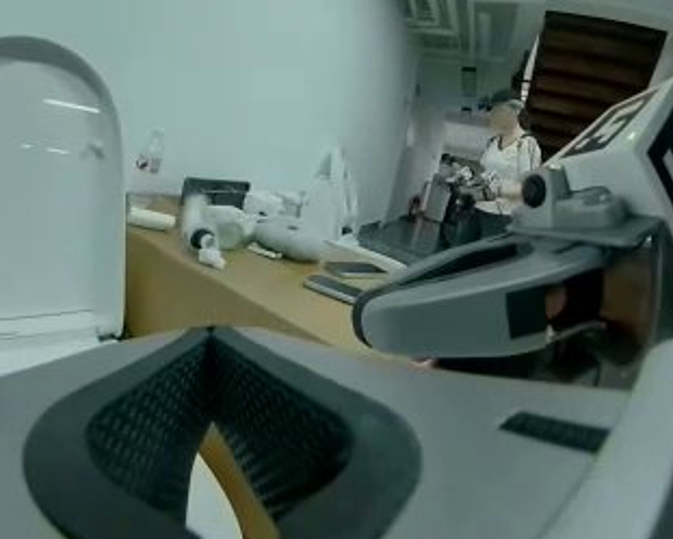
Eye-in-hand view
Which is farther from the spot the photo was taken from, the surface at (310,323) or the surface at (436,336)?
the surface at (310,323)
Say the depth of the surface at (169,167). Measure in metres.
approximately 0.904 m
Depth to the surface at (444,130), please. Measure in metres.
approximately 4.557 m
Along the viewing direction, how far away is the surface at (57,135) in metres?
approximately 0.373 m
Out of the surface at (353,293) and the surface at (232,3), which is closer in?
the surface at (353,293)
How far is it from the surface at (436,336) over to the surface at (169,167) in metres?
approximately 0.999 m
Please determine how far apart the surface at (57,135) and the surface at (310,323) are. Measure in metres.
approximately 0.518 m
